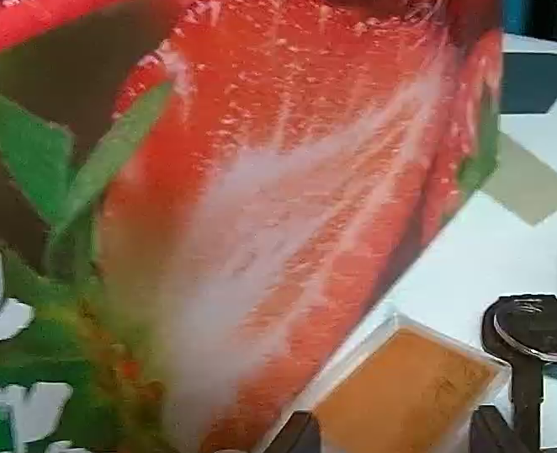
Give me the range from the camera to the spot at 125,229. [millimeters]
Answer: 123
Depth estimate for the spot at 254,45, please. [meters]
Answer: 0.139
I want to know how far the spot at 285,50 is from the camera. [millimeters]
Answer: 147
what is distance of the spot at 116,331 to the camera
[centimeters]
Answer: 12.6
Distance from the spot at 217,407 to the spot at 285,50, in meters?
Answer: 0.091
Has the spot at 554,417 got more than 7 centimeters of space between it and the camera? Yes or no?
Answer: Yes
